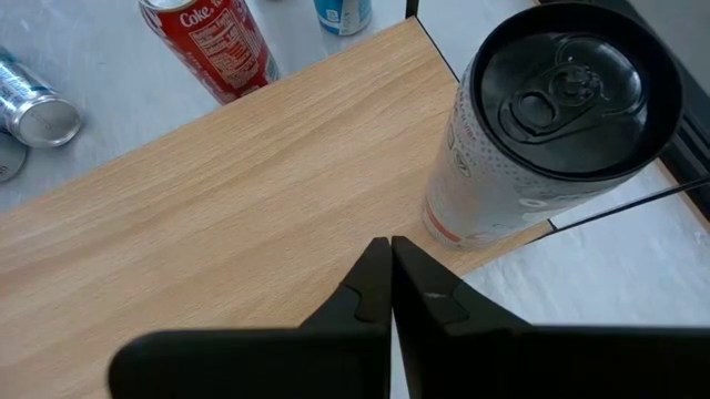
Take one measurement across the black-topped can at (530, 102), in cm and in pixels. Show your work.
Physical size: about 5.9 cm
Endpoints: (497, 29), (577, 203)
Size in pixels = sqrt((577 - 497)^2 + (203 - 29)^2) = 192 px
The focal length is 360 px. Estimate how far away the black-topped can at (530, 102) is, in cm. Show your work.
Distance = focal length * physical size / size in pixels = 360 * 5.9 / 192 = 11.1 cm
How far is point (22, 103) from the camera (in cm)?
29.7
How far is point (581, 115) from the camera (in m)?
0.103
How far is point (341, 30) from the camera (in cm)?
33.4
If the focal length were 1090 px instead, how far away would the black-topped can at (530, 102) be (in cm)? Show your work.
Distance = focal length * physical size / size in pixels = 1090 * 5.9 / 192 = 33.5 cm
